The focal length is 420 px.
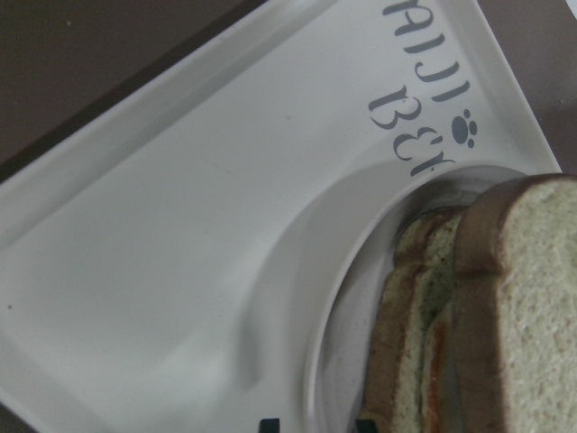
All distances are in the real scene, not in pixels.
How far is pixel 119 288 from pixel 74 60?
3.26 inches

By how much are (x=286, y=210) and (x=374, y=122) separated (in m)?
0.063

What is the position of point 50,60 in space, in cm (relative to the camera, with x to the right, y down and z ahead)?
(-8.3, -5.5, 14.5)

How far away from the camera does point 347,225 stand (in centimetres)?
19.5

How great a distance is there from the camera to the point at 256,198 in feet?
0.575

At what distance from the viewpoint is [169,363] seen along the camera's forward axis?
160 mm

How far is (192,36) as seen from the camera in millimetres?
167

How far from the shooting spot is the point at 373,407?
178 millimetres

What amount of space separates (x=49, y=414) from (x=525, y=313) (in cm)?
16.2

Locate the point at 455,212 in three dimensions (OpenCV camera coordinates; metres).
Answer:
(0.073, -0.003, 0.184)

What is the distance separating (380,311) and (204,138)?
10.7cm

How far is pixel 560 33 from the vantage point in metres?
0.268

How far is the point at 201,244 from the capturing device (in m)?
0.165

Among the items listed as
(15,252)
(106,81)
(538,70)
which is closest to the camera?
(15,252)

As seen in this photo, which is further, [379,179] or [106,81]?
[379,179]

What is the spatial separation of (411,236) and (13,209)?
15.4cm

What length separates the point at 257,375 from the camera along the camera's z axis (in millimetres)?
175

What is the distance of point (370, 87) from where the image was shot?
0.657 feet

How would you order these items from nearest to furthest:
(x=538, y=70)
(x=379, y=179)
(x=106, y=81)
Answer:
1. (x=106, y=81)
2. (x=379, y=179)
3. (x=538, y=70)

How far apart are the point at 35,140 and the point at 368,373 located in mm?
160

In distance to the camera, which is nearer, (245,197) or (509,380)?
(509,380)

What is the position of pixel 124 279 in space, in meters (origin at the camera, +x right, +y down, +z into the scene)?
(-0.059, 0.022, 0.152)
